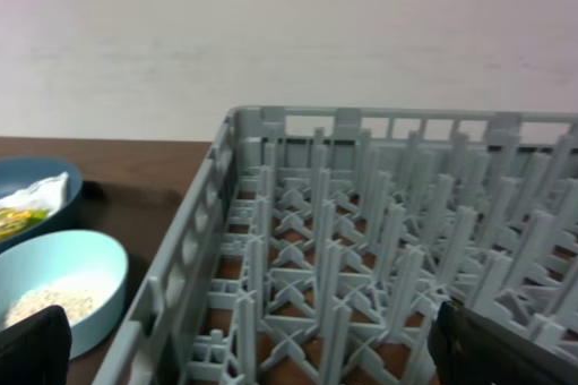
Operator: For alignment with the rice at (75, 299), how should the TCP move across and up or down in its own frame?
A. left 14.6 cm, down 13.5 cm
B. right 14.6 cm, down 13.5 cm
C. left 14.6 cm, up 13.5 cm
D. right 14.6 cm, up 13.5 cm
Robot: A.
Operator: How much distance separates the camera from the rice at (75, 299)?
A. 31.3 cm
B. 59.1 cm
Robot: A.
